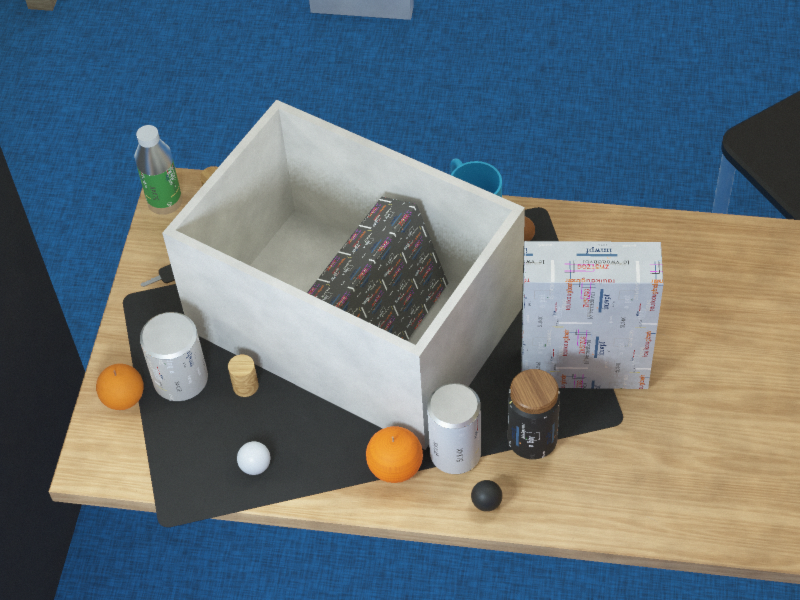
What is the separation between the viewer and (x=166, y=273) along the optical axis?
2280mm

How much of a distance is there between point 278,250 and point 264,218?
59 mm

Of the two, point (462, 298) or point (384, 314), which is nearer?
point (462, 298)

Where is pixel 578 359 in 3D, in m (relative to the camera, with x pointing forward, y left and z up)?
(2.083, -0.231, -0.077)

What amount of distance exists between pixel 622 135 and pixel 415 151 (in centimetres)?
44.6

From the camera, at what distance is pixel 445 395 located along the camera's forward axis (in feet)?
6.56

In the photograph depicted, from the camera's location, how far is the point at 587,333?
2034 millimetres

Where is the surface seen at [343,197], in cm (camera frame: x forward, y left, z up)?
(223.7, 7.8, 14.2)

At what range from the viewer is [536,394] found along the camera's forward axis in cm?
198.9

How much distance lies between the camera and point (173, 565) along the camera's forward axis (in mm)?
2916

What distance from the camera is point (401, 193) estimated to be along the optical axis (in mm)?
2150

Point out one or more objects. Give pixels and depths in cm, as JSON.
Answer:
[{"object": "can", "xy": [454, 428], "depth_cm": 197.5}, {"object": "ball", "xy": [253, 458], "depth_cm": 205.4}]

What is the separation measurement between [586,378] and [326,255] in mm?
421

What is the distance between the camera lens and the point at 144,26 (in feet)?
12.21

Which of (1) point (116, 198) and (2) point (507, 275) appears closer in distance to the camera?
(2) point (507, 275)

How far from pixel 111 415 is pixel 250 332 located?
221 mm

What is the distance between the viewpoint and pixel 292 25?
145.67 inches
